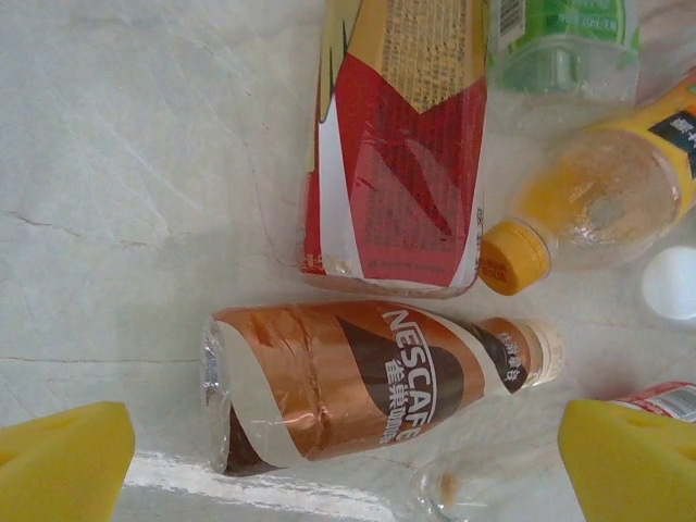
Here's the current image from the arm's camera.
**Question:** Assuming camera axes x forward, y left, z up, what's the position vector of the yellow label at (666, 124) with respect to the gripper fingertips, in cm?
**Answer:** (9.8, -14.6, 9.7)

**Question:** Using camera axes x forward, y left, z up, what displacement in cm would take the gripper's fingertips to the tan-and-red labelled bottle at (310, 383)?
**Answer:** (4.3, 1.1, -0.3)

